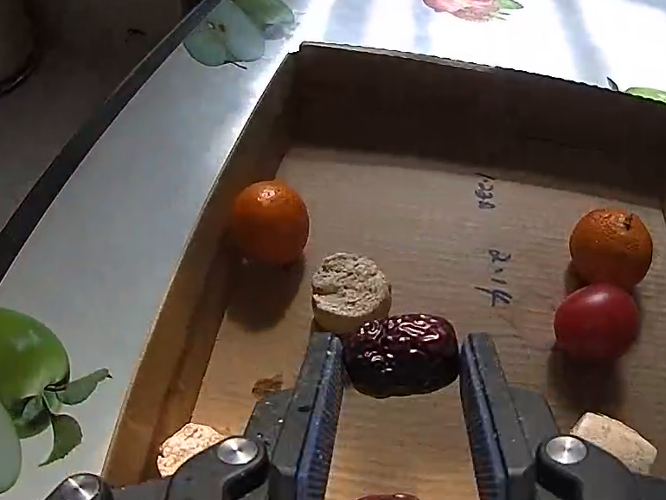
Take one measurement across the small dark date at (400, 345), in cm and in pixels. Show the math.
Real size ≈ 1.8 cm
Edge pixels: (397, 316), (406, 395)
Size in pixels = √((406 - 397)² + (395 - 316)²) = 80 px
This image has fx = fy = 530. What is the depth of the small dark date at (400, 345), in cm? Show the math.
Depth = focal length · real size / size in pixels = 530 · 1.8 / 80 = 11.9 cm
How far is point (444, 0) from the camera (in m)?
0.367
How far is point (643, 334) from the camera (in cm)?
19.9
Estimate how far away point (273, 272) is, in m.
0.206
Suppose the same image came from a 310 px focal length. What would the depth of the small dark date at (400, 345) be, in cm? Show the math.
Depth = focal length · real size / size in pixels = 310 · 1.8 / 80 = 7.0 cm
